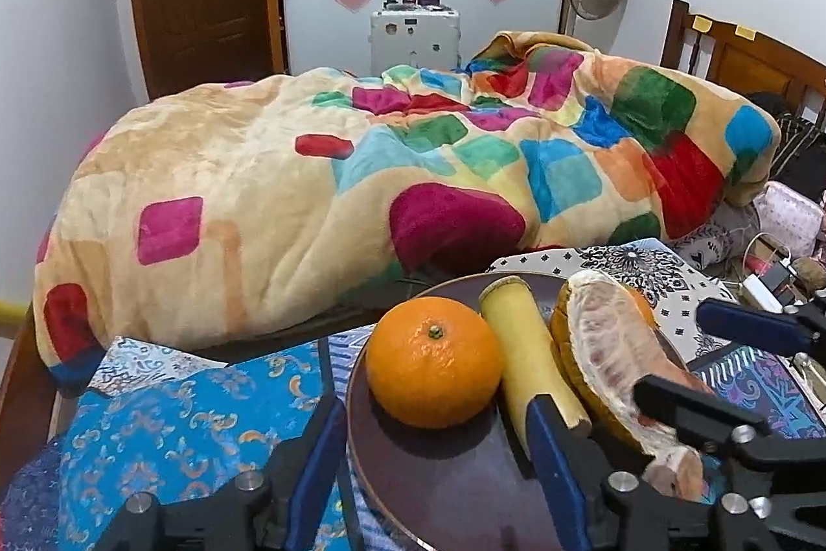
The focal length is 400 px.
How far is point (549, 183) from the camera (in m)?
0.50
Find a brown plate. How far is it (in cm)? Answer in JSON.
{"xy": [463, 491], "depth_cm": 17.7}
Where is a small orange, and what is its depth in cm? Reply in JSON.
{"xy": [431, 354], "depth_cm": 17.5}
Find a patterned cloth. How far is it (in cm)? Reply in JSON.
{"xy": [409, 170], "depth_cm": 40.3}
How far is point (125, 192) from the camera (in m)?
0.40
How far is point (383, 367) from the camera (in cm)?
17.9
